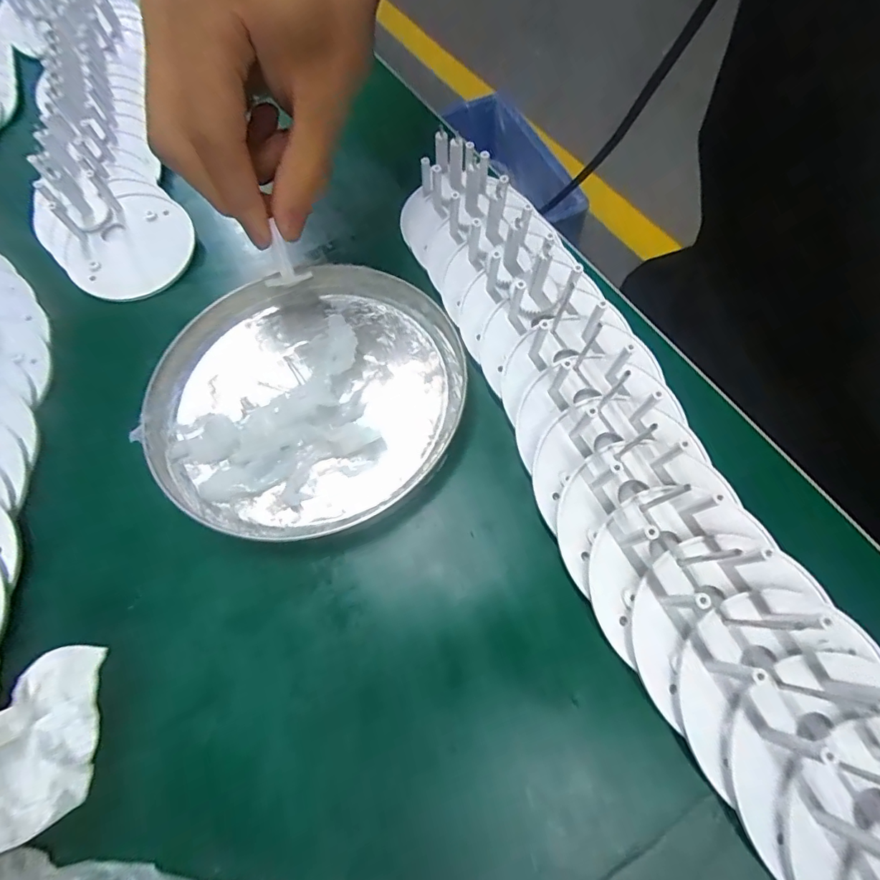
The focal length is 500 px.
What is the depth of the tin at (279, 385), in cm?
20.6
